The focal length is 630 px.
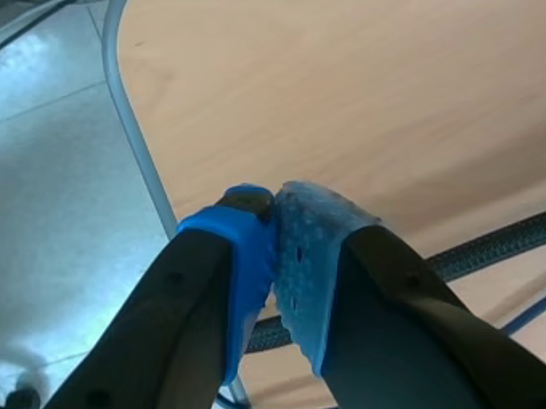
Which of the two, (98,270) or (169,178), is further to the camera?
(98,270)

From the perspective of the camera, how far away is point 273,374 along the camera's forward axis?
0.325 metres

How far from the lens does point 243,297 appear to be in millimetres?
112

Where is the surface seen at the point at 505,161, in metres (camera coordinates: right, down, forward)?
(0.103, -0.020, 0.292)

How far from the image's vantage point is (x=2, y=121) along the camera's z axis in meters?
1.002

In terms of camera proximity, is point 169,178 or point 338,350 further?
point 169,178

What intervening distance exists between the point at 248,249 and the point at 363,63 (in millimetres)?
185

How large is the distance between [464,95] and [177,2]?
0.131 m

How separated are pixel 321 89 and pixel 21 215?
0.904 m

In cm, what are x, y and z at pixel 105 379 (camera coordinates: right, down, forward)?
(-1.9, 2.0, 7.0)

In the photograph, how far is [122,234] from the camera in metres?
1.071

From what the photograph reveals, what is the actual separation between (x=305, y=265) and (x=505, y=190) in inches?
8.11

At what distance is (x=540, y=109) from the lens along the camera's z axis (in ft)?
0.933

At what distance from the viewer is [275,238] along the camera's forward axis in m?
0.126

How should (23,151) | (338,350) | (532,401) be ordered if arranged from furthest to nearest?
(23,151) > (338,350) > (532,401)

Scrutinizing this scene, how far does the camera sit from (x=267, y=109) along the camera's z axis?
28.3 centimetres

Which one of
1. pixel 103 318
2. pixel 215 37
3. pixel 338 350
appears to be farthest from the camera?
pixel 103 318

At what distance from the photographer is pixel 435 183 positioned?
0.968ft

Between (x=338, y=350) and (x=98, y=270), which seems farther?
(x=98, y=270)

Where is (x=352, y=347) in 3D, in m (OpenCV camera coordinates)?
(0.012, 0.022, 0.101)

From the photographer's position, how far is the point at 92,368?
0.237 feet

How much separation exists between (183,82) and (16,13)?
0.800m
